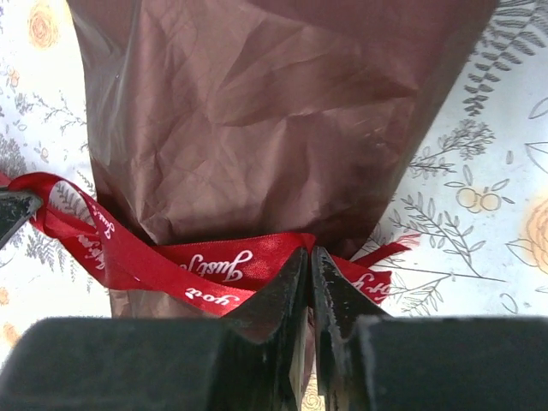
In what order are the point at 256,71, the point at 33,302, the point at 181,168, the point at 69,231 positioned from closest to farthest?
the point at 256,71 → the point at 181,168 → the point at 69,231 → the point at 33,302

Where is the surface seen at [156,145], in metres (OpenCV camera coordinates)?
(-0.048, -0.025, 0.158)

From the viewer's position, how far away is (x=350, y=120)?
142mm

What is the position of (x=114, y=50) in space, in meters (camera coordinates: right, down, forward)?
(-0.070, -0.069, 0.171)

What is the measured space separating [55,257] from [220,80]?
10.37 inches

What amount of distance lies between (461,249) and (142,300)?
16.9 cm

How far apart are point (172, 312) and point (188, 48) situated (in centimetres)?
13.2

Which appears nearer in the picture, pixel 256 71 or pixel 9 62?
pixel 256 71

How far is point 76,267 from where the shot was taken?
1.038 feet

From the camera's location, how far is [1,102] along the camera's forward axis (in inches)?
12.99

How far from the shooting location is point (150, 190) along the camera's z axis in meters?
0.168

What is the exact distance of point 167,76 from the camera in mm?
143

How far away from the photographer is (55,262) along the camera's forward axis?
0.329 meters

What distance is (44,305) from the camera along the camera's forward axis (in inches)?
13.65

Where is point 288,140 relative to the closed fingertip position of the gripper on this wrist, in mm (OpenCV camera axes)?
(-9, -46, 2)

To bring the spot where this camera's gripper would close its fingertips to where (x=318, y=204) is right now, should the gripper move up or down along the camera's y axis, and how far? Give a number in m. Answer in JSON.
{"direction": "up", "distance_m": 0.020}

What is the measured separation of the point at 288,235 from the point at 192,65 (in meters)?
0.076

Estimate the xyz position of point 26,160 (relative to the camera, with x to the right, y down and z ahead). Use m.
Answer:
(-0.203, -0.037, 0.326)

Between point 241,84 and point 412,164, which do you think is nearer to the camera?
point 241,84

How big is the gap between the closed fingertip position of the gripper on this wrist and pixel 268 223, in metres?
0.027

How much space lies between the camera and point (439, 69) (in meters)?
0.135

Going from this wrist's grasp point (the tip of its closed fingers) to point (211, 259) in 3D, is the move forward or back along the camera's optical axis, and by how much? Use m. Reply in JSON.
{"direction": "forward", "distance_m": 0.020}

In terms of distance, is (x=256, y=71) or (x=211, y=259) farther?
(x=211, y=259)

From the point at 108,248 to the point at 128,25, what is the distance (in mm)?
111

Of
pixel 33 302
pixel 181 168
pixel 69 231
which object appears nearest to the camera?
pixel 181 168

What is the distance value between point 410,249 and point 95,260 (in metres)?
0.206

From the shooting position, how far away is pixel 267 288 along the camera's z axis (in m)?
0.099
